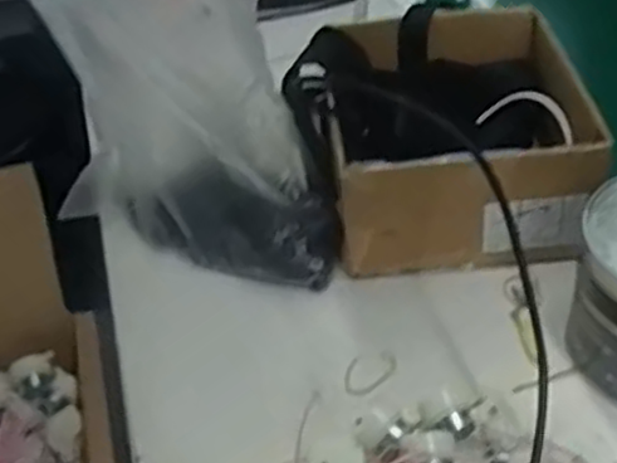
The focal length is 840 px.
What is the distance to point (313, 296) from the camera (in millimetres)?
609

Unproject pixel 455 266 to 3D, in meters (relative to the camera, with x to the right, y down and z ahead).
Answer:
(0.107, 0.025, 0.613)

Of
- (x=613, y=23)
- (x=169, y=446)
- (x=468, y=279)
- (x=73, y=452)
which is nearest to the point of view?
(x=169, y=446)

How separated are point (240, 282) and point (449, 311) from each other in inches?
6.12

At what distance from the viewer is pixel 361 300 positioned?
60.1 centimetres

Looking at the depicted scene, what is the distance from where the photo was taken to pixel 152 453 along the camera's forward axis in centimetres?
52.5

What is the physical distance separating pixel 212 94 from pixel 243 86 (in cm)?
2.8

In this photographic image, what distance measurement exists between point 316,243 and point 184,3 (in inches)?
7.76

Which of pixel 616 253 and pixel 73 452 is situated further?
pixel 73 452

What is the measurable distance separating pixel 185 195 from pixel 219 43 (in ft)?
0.385

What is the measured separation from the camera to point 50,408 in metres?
0.699

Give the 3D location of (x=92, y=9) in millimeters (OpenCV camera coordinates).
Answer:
(-159, -164, 626)

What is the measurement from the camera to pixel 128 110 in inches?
25.42

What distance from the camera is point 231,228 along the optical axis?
628 mm

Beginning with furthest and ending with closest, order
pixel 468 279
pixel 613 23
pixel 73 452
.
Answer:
pixel 613 23
pixel 73 452
pixel 468 279

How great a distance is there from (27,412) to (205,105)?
0.286m

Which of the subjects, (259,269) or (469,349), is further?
(259,269)

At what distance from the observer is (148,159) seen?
64.7 cm

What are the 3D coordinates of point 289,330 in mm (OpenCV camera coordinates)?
(-13, 68, 590)

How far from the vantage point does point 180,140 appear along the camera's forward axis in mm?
631

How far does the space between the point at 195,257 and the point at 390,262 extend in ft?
0.498

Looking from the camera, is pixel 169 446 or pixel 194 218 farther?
pixel 194 218

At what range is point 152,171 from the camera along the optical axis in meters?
0.652
